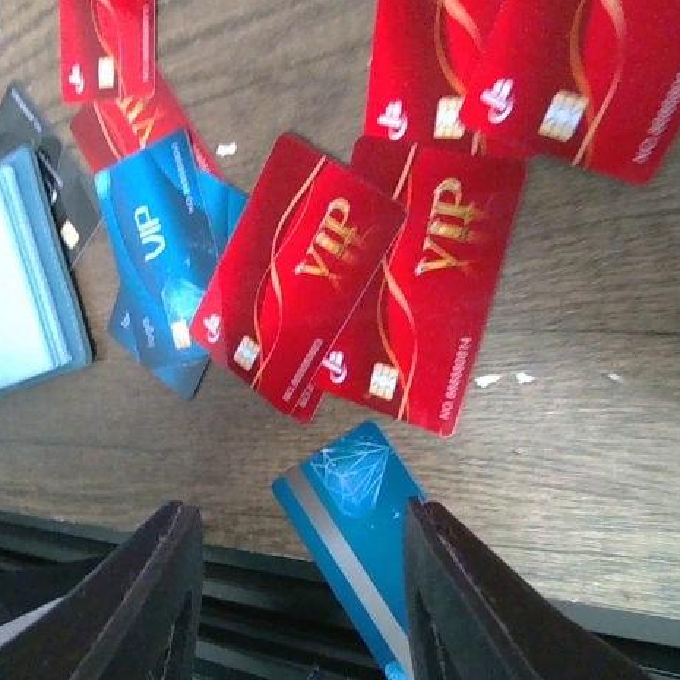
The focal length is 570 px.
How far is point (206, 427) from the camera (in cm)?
23.3
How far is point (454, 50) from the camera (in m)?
0.164
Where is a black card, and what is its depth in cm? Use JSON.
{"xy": [21, 125], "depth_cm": 26.5}
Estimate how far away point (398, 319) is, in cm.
18.3
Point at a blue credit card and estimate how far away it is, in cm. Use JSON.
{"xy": [151, 196], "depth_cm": 22.8}
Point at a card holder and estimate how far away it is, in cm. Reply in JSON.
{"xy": [29, 223], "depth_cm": 26.1}
